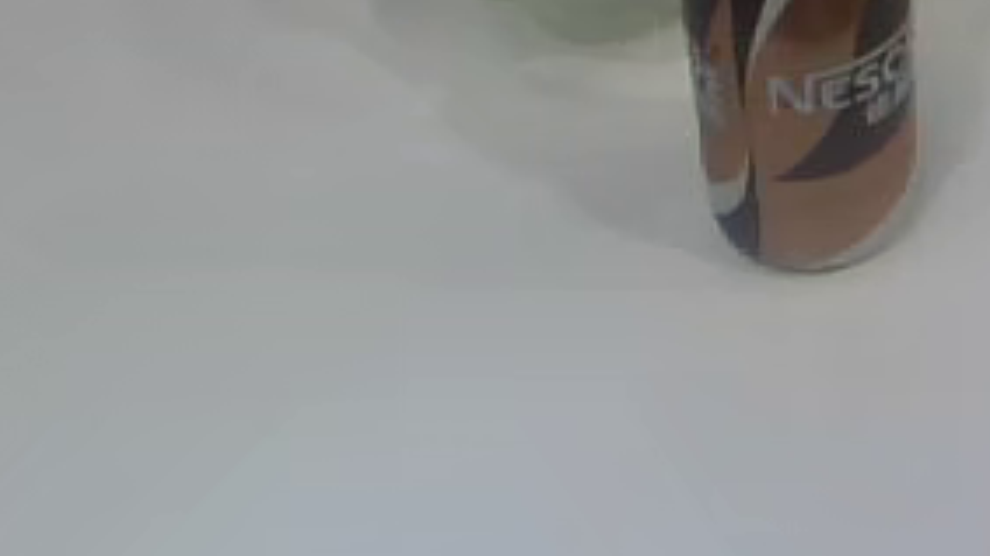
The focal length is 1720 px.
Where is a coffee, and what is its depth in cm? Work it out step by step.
Pixel: (806, 40)
Edge pixels: (683, 12), (910, 1)
Size in the image = sqrt((910 - 683)^2 + (12 - 1)^2) = 227 px
Physical size: about 5.5 cm
Depth = focal length * physical size / size in the image = 1720 * 5.5 / 227 = 41.7 cm
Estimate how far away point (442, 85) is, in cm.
53.8
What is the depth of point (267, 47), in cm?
55.7
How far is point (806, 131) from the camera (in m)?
0.430
